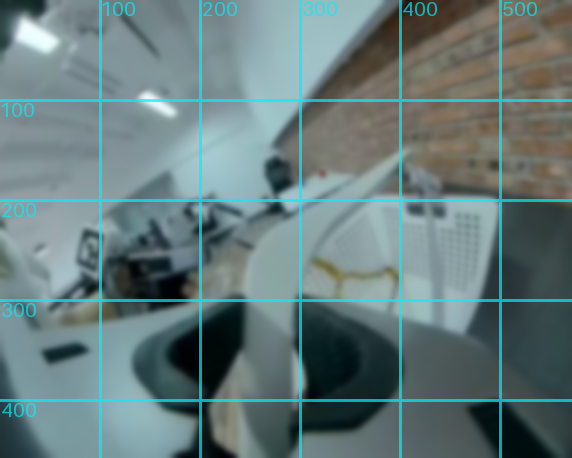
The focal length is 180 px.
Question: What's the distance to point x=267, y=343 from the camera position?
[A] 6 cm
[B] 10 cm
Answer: B

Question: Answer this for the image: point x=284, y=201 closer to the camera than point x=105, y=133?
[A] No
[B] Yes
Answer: B

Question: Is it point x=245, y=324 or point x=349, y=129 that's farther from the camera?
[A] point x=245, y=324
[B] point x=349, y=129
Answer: B

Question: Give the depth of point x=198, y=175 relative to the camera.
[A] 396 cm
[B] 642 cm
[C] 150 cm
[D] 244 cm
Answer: A

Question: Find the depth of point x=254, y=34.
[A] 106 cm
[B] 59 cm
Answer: A

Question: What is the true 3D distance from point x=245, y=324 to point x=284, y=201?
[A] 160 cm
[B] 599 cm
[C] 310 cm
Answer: A

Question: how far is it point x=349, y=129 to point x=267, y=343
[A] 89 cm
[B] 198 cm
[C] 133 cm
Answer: C

